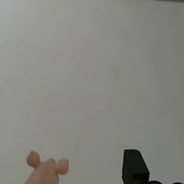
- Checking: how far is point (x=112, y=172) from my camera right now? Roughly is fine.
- approximately 30 centimetres
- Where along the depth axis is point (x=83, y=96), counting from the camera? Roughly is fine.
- approximately 37 centimetres
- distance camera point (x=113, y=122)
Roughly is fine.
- approximately 35 centimetres
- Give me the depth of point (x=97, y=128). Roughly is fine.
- approximately 34 centimetres
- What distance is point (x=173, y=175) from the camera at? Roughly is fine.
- approximately 31 centimetres
